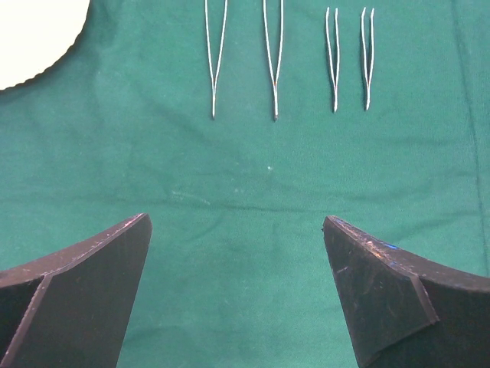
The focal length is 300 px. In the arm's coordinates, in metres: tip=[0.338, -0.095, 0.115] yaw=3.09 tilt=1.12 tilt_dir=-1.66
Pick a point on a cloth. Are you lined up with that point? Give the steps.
Cloth: pixel (111, 137)
Where the gripper would land, going straight down: (228, 237)
Gap right in the image ≈ -0.098 m
Gap up in the image ≈ 0.080 m
Image right, in the arm's axes = (cos(yaw), sin(yaw)) = (cos(3.09), sin(3.09)) = (-0.999, 0.052)
Image up, in the arm's axes = (-sin(yaw), cos(yaw)) = (-0.052, -0.999)
Move = gap right * image right + gap up * image up = -0.098 * (-0.999, 0.052) + 0.080 * (-0.052, -0.999) = (0.094, -0.085) m
Target = tip + move = (0.338, -0.095) + (0.094, -0.085) = (0.432, -0.180) m
Length of the move = sqrt(0.094^2 + (-0.085)^2) = 0.127 m
Lined up (within 0.02 m)? 0.127 >= 0.02, so no
